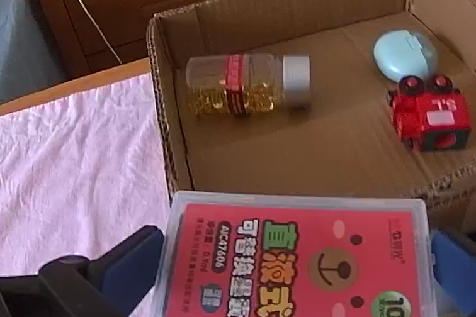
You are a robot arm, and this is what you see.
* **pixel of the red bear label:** 298,271
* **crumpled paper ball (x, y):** Crumpled paper ball not found.
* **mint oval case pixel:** 404,56
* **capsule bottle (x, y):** 248,90
